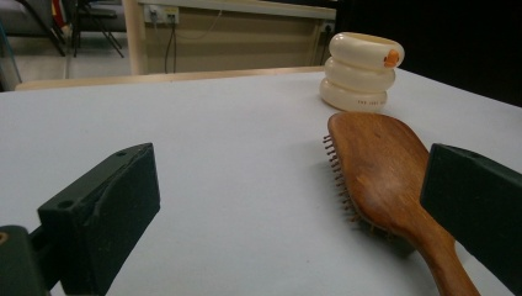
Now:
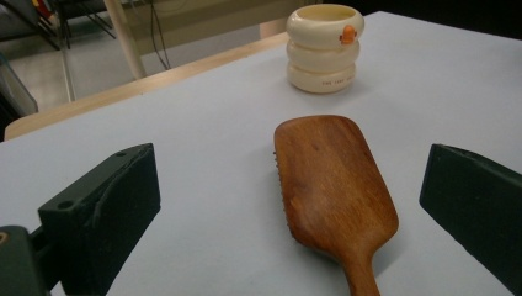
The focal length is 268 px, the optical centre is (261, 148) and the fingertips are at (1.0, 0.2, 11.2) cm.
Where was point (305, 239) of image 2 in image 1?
[378, 215]
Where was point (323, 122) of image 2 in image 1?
[380, 117]
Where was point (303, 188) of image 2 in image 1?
[370, 167]
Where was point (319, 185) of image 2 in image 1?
[387, 166]
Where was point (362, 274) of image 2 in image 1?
[450, 257]
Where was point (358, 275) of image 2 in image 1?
[445, 257]
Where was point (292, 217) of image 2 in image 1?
[360, 193]
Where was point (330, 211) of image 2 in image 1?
[404, 191]
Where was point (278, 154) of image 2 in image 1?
[336, 137]
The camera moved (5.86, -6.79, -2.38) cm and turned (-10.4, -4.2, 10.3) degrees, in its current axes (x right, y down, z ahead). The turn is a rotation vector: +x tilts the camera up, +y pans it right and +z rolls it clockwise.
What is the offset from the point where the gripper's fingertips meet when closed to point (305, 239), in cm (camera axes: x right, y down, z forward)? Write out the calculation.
Same point in image 1: (378, 215)
Lens distortion: small
With the camera's turn undone = (378, 215) rotated by (10.4, 4.2, -10.3) degrees = (405, 143)
Parallax in x = 405 − 305 = 100 px
Pixels from centre = 405 − 261 = 144 px
Depth = (focal length × move right − pixels from centre × move ahead) / parallax = (268 × 5.86 − 144 × (-2.38)) / 100 = (1570.48 − (-342.72)) / 100 = 1913.2 / 100 = 19.1 cm
Right of the camera = (x − centre x) × depth / focal length = (305 − 261) × 19.1 / 268 = 3.1 cm
Down from the camera = (y − centre y) × depth / focal length = (239 − 148) × 19.1 / 268 = 6.5 cm
From the fingertips = (right, down, depth) − fingertips = (3.1, 6.5, 19.1) − (1.0, 0.2, 11.2) = (2.1, 6.3, 7.9) cm
Would the fingertips close on that exact spot? no
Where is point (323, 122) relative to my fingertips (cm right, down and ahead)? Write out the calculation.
Same point in image 1: (380, 117)
Lens distortion: small
With the camera's turn undone = (380, 117) rotated by (10.4, 4.2, -10.3) degrees = (398, 39)
Parallax in y = 39 − 122 = -83 px
Pixels from centre = 39 − 148 = -109 px
Depth = (focal length × move down − pixels from centre × move ahead) / parallax = (268 × (-6.79) − (-109) × (-2.38)) / (-83) = (-1819.72 − 259.42) / (-83) = -2079.14 / (-83) = 25.0 cm
Right of the camera = (x − centre x) × depth / focal length = (323 − 261) × 25.0 / 268 = 5.8 cm
Down from the camera = (y − centre y) × depth / focal length = (122 − 148) × 25.0 / 268 = -2.4 cm
From the fingertips = (right, down, depth) − fingertips = (5.8, -2.4, 25.0) − (1.0, 0.2, 11.2) = (4.8, -2.6, 13.8) cm
Would the fingertips close on that exact spot? no
